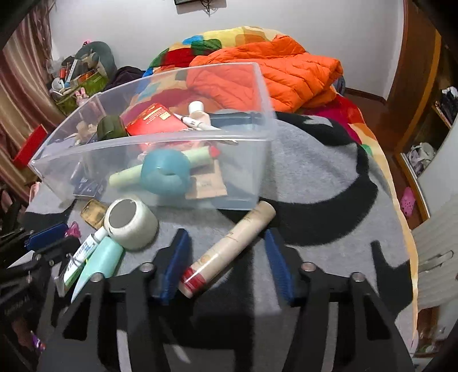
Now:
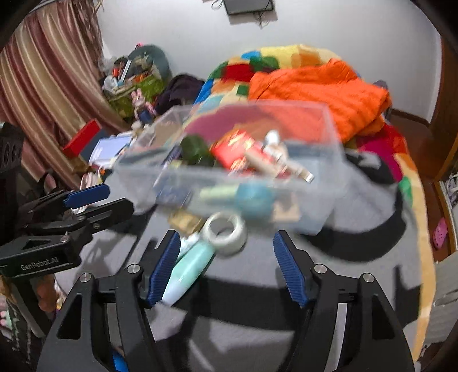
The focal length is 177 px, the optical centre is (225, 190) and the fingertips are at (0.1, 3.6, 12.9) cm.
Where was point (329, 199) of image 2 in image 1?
[257, 152]
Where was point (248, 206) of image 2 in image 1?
[157, 180]
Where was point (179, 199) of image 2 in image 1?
[92, 188]
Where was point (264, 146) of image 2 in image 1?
[184, 116]
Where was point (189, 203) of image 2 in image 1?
[102, 193]
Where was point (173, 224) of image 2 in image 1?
[85, 218]
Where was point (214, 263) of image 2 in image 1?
[126, 261]
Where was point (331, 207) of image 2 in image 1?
[262, 164]
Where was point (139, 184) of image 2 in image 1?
[58, 179]
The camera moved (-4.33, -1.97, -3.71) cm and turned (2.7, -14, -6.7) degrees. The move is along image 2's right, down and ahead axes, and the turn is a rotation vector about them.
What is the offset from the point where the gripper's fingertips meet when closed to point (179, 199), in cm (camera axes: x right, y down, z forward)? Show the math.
Match in image 1: (92, 188)
Lens distortion: too large to triangulate
Depth by eye ≈ 19.8 cm
Right of the camera = (x − centre x) × depth / focal length = (179 − 225) × 19.8 / 177 = -5.1 cm
Down from the camera = (y − centre y) × depth / focal length = (199 − 190) × 19.8 / 177 = 1.0 cm
Offset = (right, down, depth) − fingertips = (-5.1, 1.0, 19.8) − (0.1, 3.6, 12.9) = (-5.2, -2.6, 6.9) cm
Would the fingertips close on that exact spot? no
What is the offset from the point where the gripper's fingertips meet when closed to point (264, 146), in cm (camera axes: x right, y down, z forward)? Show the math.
Match in image 1: (184, 116)
Lens distortion: too large to triangulate
Depth by eye ≈ 24.1 cm
Right of the camera ≈ 5.6 cm
Down from the camera ≈ -6.2 cm
Offset = (right, down, depth) − fingertips = (5.6, -6.2, 24.1) − (0.1, 3.6, 12.9) = (5.5, -9.8, 11.2) cm
Would the fingertips close on that exact spot? no
